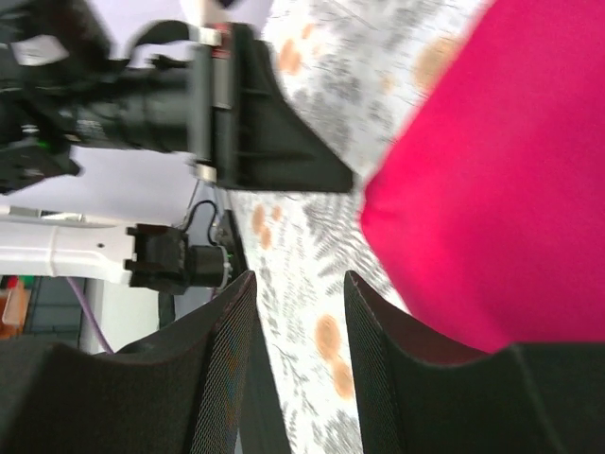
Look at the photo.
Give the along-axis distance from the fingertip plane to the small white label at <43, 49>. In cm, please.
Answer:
11.7 cm.
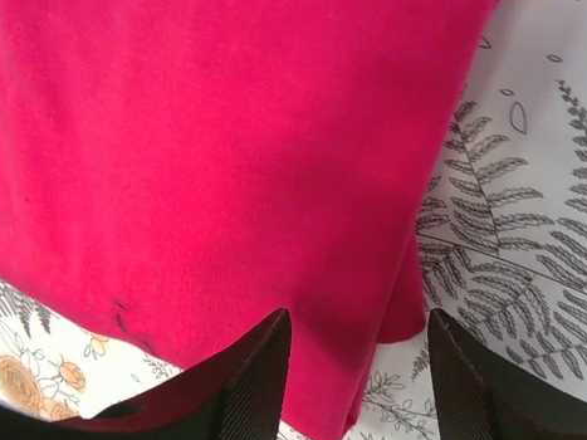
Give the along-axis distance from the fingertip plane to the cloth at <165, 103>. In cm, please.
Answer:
3.9 cm.
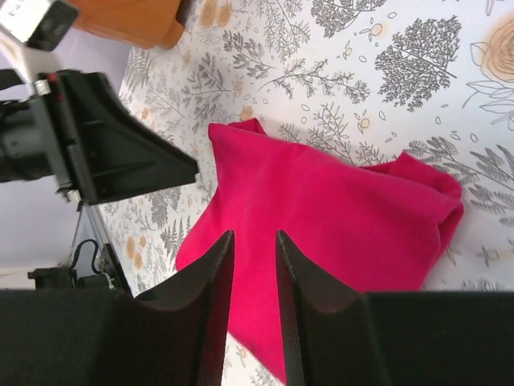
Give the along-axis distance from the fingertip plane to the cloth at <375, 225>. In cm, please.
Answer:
3.8 cm.
